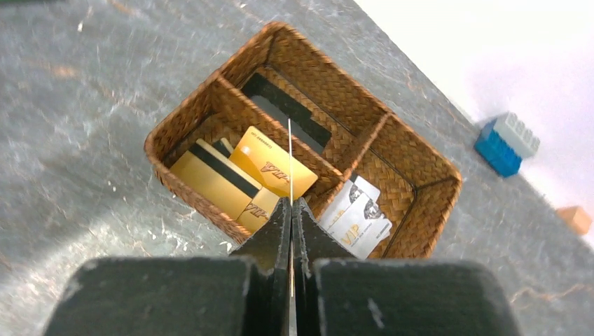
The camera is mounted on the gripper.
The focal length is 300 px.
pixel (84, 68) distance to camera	12.4 in
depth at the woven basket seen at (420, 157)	13.4 in
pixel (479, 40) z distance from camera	15.6 in
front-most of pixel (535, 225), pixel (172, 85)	Pixel (172, 85)
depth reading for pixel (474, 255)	15.4 in
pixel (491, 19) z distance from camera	14.6 in
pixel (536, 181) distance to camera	18.1 in
